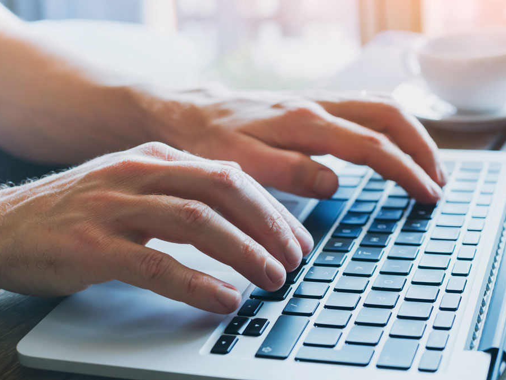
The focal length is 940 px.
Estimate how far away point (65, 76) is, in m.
0.72
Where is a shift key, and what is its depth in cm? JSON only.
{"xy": [283, 337], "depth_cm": 47.2}
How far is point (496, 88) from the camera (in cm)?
74.8
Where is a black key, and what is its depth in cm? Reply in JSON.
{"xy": [337, 354], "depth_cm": 46.0}
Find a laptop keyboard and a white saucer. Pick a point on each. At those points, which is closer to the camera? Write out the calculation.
Laptop keyboard: pixel (376, 275), depth ≈ 52.4 cm
White saucer: pixel (479, 122), depth ≈ 74.3 cm
Comparison: 52.4 < 74.3
Answer: laptop keyboard
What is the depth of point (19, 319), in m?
0.52
